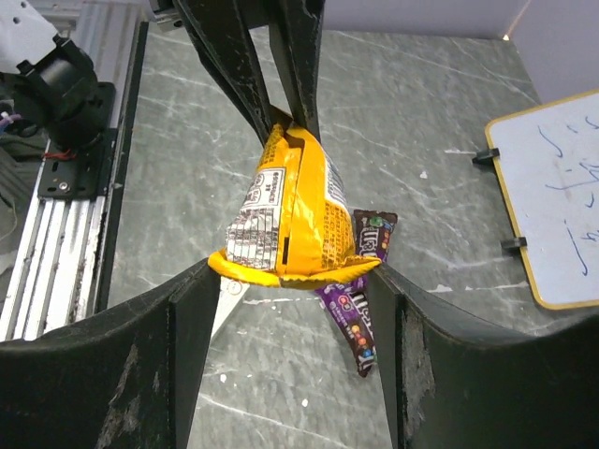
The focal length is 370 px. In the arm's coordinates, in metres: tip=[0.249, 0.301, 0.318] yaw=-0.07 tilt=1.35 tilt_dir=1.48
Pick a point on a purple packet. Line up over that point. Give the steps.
Purple packet: pixel (352, 313)
Going straight down, the gripper lands at: (298, 263)
Gap right in the image ≈ 0.092 m
Gap up in the image ≈ 0.045 m (measured in the arm's xy plane; from this camera angle, the point appears below the landing spot)
Image right, in the arm's axes = (cos(yaw), sin(yaw)) = (cos(-0.07), sin(-0.07)) = (0.998, -0.070)
Image up, in the arm's axes = (-sin(yaw), cos(yaw)) = (0.070, 0.998)
Move = gap right * image right + gap up * image up = 0.092 * (0.998, -0.070) + 0.045 * (0.070, 0.998) = (0.095, 0.038) m
Goal = tip + move = (0.249, 0.301) + (0.095, 0.038) = (0.344, 0.339) m
Distance to move = sqrt(0.095^2 + 0.038^2) = 0.102 m
Lined up already (within 0.02 m)? 0.102 >= 0.02, so no
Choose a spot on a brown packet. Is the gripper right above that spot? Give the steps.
Brown packet: pixel (375, 234)
Going straight down, the gripper lands at: (298, 263)
Gap right in the image ≈ 0.126 m
Gap up in the image ≈ 0.146 m
Image right, in the arm's axes = (cos(yaw), sin(yaw)) = (cos(-0.07), sin(-0.07)) = (0.998, -0.070)
Image up, in the arm's axes = (-sin(yaw), cos(yaw)) = (0.070, 0.998)
Move = gap right * image right + gap up * image up = 0.126 * (0.998, -0.070) + 0.146 * (0.070, 0.998) = (0.136, 0.137) m
Goal = tip + move = (0.249, 0.301) + (0.136, 0.137) = (0.385, 0.438) m
Distance to move = sqrt(0.136^2 + 0.137^2) = 0.193 m
Lined up (within 0.02 m)? 0.193 >= 0.02, so no
